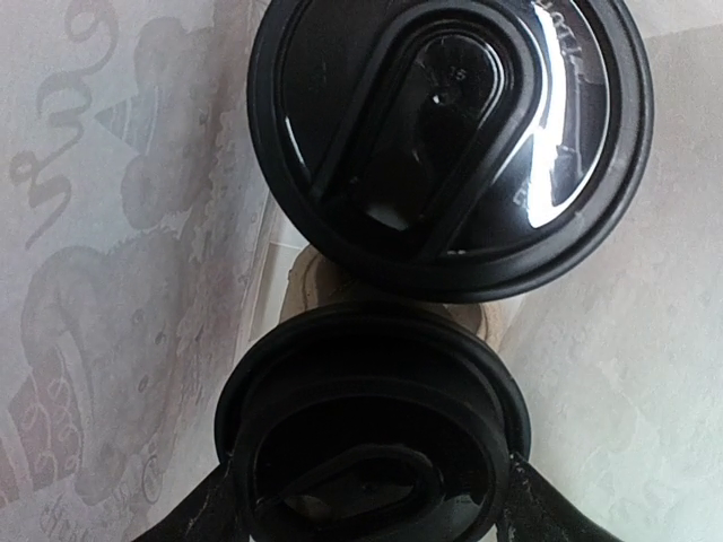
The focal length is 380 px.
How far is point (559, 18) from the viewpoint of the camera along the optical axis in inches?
2.80

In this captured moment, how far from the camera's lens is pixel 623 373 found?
0.602ft

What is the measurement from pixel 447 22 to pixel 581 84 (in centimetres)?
3.7

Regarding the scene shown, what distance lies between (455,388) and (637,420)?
0.19 metres

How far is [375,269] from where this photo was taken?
3.86 inches

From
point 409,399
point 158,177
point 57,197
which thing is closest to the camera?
point 409,399

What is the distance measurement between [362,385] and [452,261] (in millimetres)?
42

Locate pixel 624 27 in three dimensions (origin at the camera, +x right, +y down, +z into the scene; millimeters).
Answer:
(65, -64, 68)

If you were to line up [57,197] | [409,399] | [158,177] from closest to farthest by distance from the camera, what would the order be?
1. [409,399]
2. [57,197]
3. [158,177]

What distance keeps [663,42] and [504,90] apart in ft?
0.57

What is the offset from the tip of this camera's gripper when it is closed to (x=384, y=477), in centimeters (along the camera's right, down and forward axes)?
(0.3, -0.9, -1.7)

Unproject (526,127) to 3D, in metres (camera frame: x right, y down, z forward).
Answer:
(0.037, -0.035, 0.078)

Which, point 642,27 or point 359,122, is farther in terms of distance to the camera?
point 642,27

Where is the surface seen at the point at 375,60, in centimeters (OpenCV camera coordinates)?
(0.2, -5.1, 7.9)

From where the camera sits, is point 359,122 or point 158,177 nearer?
point 359,122

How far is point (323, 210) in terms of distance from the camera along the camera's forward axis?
9.6cm

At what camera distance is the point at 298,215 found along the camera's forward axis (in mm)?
98

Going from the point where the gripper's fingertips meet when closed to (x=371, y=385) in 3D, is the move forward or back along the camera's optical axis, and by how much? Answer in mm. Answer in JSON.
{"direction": "back", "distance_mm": 22}

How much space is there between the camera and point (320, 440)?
75mm

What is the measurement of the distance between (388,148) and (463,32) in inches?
1.37

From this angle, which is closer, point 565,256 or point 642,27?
point 565,256

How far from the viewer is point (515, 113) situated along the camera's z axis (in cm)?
7.7

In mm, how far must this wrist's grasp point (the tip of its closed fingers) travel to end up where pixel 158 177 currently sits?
137

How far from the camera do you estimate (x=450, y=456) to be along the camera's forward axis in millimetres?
74

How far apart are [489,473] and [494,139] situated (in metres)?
0.07

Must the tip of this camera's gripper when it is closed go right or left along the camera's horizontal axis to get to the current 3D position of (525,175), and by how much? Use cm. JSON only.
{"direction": "right", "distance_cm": 3.8}

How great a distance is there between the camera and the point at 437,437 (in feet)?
0.24
